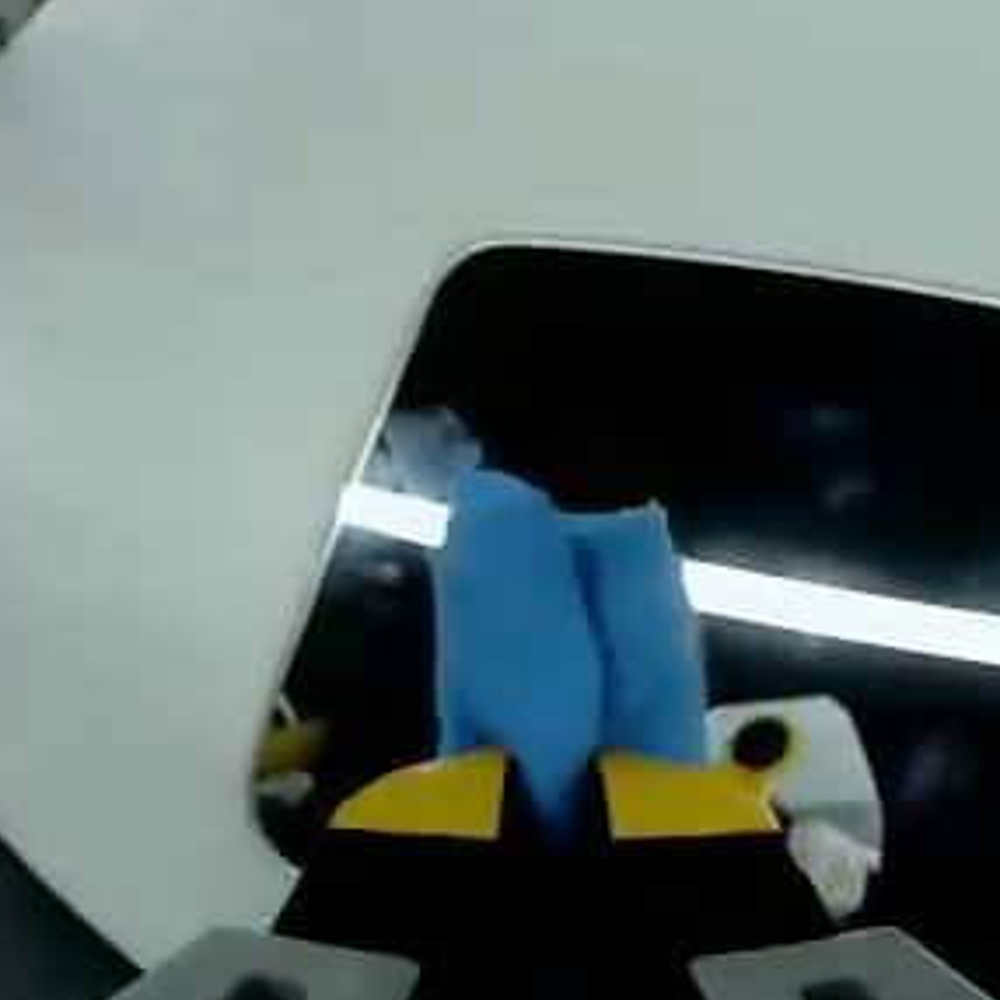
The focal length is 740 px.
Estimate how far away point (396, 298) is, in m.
0.196
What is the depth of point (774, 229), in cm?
16.8
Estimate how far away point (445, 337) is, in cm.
17.9
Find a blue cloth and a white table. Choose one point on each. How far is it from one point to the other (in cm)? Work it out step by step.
Blue cloth: pixel (561, 631), depth ≈ 11.1 cm
White table: pixel (826, 26), depth ≈ 19.3 cm
Gap across the image ≈ 18.2 cm
Depth gap = 19.3 − 11.1 = 8.2 cm
Total distance = √(gap across the image² + depth gap²) = √(18.2² + 8.2²) = 20.0 cm
